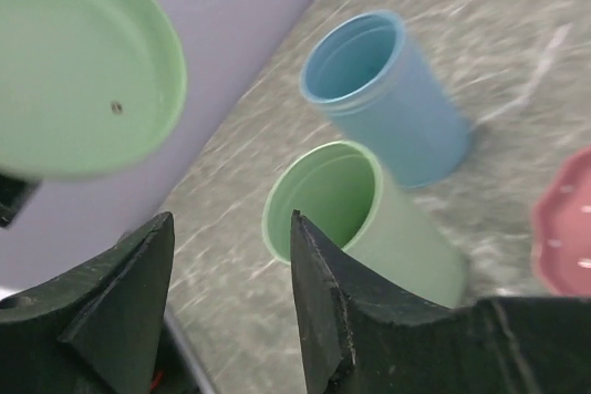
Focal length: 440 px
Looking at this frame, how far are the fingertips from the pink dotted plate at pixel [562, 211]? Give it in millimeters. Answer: I estimate 326 millimeters.
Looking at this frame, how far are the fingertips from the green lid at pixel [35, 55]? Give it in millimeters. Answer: I estimate 114 millimeters.
